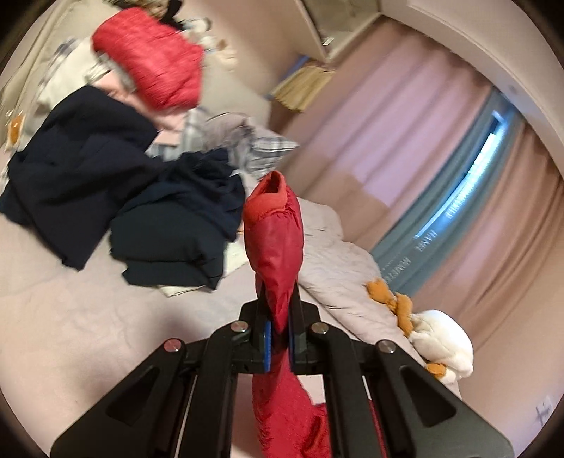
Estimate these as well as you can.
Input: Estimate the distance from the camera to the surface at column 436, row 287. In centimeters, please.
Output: 114.4 cm
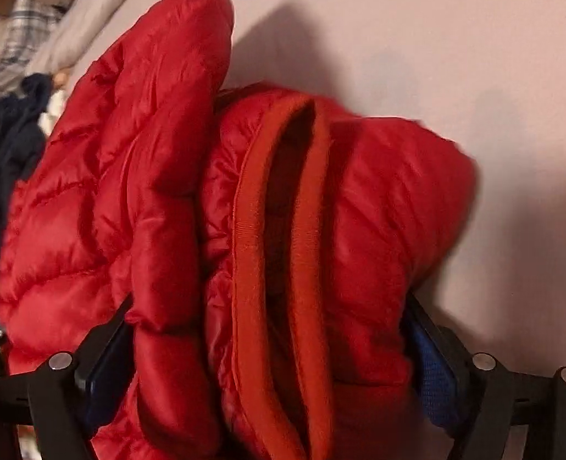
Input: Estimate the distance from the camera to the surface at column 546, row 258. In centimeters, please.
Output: 7.8 cm
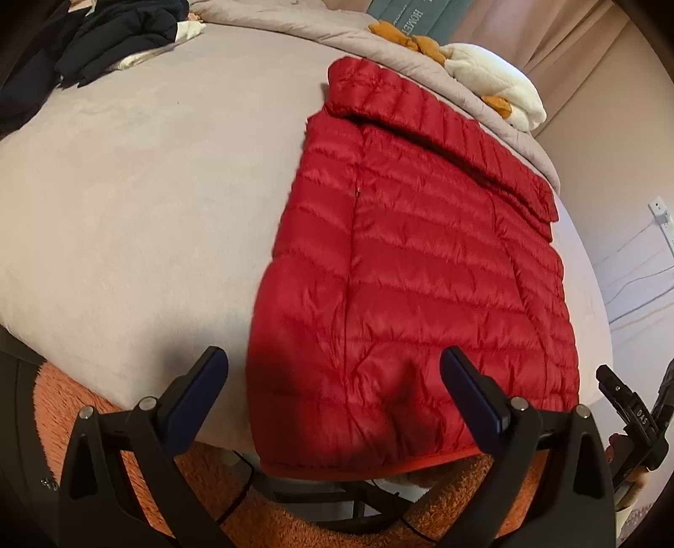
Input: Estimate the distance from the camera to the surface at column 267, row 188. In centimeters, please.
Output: 18.3 cm
